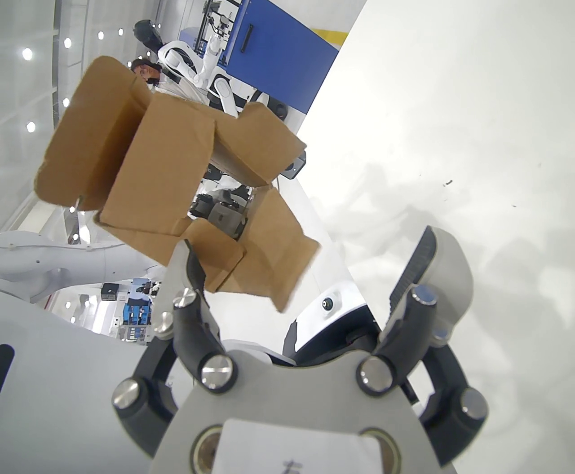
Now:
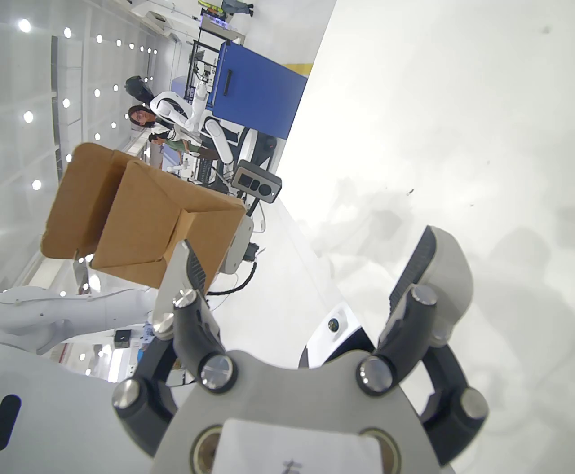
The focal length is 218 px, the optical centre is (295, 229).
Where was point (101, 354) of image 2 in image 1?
[87, 304]
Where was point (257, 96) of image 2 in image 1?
[277, 58]
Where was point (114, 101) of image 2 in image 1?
[118, 46]
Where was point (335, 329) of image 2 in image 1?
[328, 308]
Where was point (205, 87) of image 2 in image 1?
[219, 41]
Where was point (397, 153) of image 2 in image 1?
[440, 140]
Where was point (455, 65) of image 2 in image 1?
[519, 56]
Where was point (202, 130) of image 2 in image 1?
[210, 88]
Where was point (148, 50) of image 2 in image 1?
out of view
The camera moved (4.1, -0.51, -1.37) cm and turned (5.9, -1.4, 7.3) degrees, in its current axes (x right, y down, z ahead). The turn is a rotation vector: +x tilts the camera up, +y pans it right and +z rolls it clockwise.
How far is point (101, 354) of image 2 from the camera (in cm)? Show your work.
Same point in image 1: (87, 304)
Lens distortion: too large to triangulate
Depth by eye ≈ 416.5 cm
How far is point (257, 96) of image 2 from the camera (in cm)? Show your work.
Same point in image 1: (277, 58)
Lens distortion: too large to triangulate
Depth by eye ≈ 131.2 cm
